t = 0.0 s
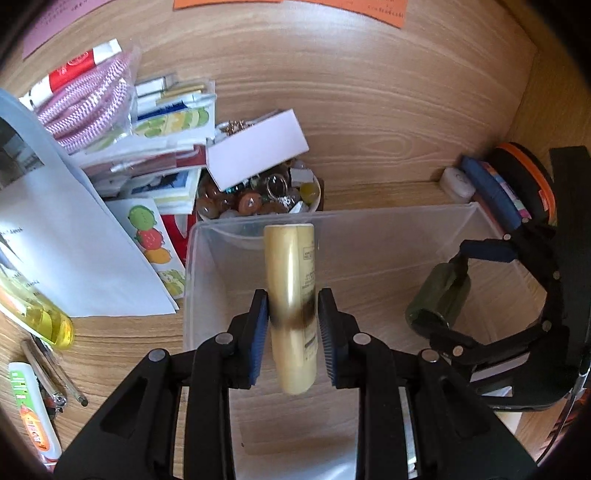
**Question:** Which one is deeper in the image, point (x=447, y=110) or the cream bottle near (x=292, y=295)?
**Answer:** Point (x=447, y=110)

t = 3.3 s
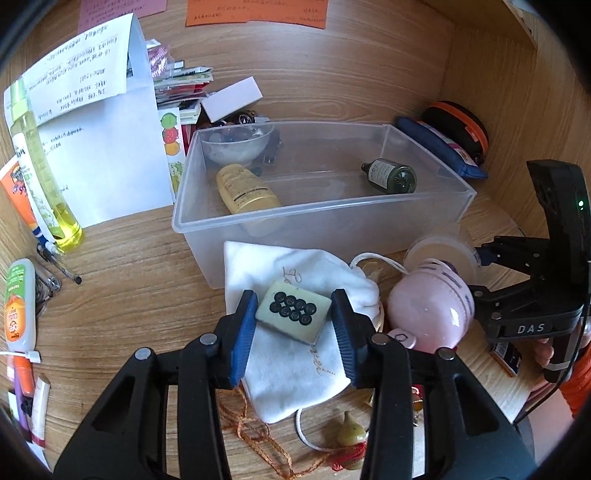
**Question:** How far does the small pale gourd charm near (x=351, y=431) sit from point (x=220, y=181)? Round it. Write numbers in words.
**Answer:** Twenty-five centimetres

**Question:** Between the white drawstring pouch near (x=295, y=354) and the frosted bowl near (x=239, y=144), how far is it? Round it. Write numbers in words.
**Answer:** Twenty-three centimetres

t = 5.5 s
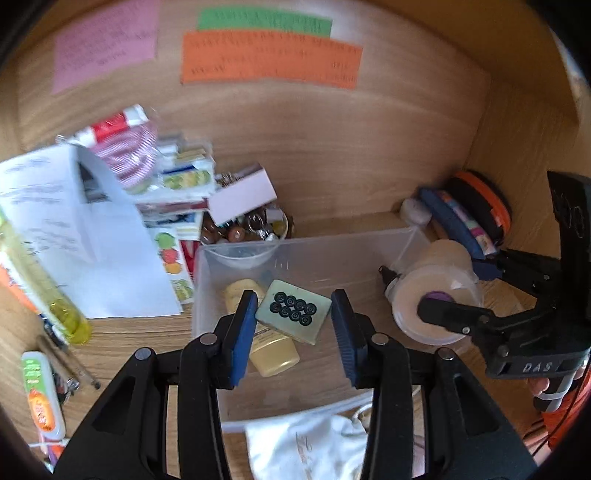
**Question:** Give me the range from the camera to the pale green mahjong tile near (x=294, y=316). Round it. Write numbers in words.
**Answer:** Eleven centimetres

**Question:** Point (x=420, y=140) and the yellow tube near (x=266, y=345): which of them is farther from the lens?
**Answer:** Point (x=420, y=140)

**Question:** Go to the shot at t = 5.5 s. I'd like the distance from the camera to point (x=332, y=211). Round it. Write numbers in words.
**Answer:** Thirty-seven centimetres

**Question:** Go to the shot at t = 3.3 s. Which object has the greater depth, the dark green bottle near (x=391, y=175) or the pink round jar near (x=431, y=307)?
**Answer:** The dark green bottle

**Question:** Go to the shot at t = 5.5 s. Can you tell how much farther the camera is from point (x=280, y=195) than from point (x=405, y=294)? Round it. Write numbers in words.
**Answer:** Eighteen centimetres

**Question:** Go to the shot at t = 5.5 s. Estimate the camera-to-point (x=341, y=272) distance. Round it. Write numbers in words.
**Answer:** Twenty-eight centimetres

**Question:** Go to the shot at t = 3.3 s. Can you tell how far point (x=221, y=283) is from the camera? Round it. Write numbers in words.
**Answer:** Seventeen centimetres

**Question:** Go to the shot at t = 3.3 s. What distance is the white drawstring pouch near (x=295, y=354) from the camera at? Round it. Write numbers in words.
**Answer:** Eleven centimetres

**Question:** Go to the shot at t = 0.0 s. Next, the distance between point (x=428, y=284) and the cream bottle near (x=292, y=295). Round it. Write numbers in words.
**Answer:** Eleven centimetres

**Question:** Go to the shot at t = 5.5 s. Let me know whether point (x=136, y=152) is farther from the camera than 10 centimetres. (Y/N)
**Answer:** Y

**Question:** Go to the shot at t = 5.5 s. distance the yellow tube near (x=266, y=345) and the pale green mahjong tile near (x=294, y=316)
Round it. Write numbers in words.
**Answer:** Ten centimetres

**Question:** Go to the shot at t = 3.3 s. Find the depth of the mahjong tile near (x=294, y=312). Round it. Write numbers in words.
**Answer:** Eleven centimetres

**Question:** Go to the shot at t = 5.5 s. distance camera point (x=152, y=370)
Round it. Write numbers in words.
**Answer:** Six centimetres

